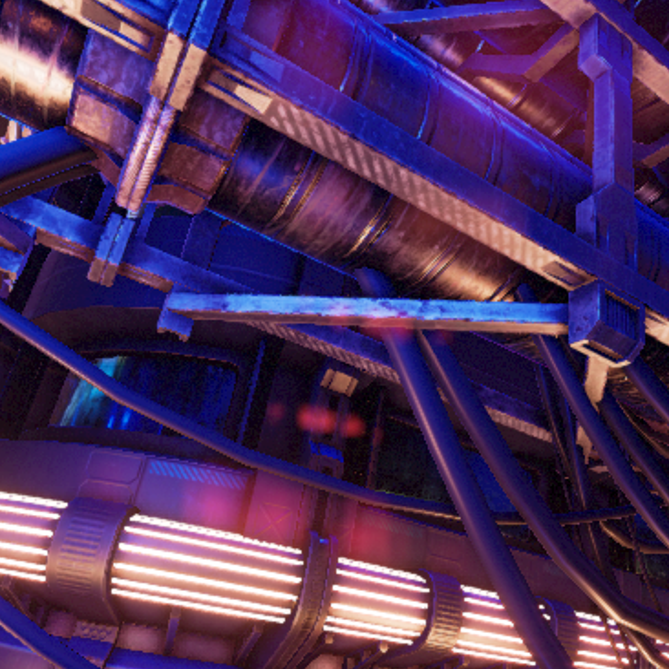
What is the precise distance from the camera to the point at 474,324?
3.44 meters

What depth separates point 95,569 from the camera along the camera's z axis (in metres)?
5.07

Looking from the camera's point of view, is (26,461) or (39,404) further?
(39,404)

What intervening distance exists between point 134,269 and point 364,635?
4351 millimetres

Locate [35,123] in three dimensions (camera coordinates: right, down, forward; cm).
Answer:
(-154, -107, 314)

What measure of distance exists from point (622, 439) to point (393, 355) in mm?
1826

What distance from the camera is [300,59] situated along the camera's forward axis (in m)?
3.04

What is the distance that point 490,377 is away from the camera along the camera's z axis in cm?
840

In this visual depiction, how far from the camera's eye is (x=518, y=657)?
21.8 ft

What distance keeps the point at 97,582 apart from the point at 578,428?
434 centimetres

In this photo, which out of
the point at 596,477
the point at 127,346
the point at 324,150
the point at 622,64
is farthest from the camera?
the point at 596,477

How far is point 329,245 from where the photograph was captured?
11.8 feet

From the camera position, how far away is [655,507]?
3706 mm

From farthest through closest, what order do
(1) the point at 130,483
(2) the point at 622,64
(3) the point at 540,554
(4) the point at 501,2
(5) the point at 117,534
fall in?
(3) the point at 540,554
(1) the point at 130,483
(5) the point at 117,534
(4) the point at 501,2
(2) the point at 622,64

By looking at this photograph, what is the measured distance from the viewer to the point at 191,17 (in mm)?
2275

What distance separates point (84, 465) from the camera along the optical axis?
19.9ft

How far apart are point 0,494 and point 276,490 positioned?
2723 millimetres

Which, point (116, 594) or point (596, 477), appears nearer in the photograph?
point (116, 594)

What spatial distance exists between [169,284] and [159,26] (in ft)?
6.67

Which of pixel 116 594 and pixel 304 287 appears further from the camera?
pixel 304 287

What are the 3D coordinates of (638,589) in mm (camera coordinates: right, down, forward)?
(4523, 3808, 8324)

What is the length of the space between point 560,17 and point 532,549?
23.0 ft

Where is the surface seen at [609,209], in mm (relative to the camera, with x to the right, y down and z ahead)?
(1625, -725, 3486)
